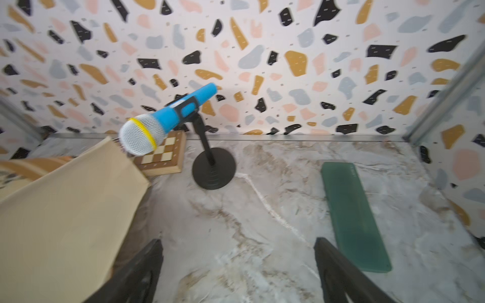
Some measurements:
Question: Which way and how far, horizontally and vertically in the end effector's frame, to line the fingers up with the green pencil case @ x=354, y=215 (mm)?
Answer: To center the green pencil case @ x=354, y=215 on the tool axis, the gripper moves 213 mm to the right and 154 mm down.

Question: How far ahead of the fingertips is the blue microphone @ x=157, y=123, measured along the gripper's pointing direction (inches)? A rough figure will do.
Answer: 7 in forward.

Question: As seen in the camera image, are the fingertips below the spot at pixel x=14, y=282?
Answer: No.

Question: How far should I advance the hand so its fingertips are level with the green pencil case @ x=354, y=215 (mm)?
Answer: 172 mm.

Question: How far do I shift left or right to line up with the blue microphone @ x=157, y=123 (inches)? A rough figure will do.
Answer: 5 in to the left to line up with the blue microphone @ x=157, y=123.

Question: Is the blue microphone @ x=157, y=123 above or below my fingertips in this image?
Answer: In the image, the blue microphone @ x=157, y=123 is above the fingertips.

